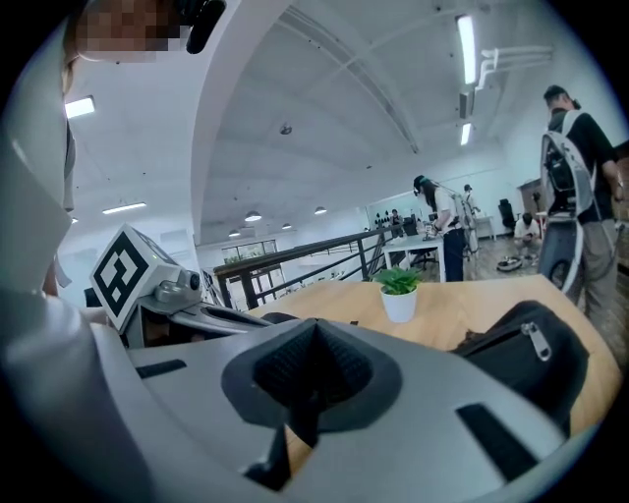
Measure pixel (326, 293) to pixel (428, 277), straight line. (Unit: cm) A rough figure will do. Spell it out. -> two hundred forty-three centimetres
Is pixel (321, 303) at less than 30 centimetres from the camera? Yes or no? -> no
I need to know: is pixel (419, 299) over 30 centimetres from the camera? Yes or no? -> yes
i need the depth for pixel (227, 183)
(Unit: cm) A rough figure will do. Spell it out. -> four hundred seventeen centimetres
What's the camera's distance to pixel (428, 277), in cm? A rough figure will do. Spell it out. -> two hundred twenty-two centimetres
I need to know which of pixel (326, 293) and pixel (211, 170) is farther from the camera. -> pixel (211, 170)
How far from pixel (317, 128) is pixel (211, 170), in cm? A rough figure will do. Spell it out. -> three hundred eleven centimetres
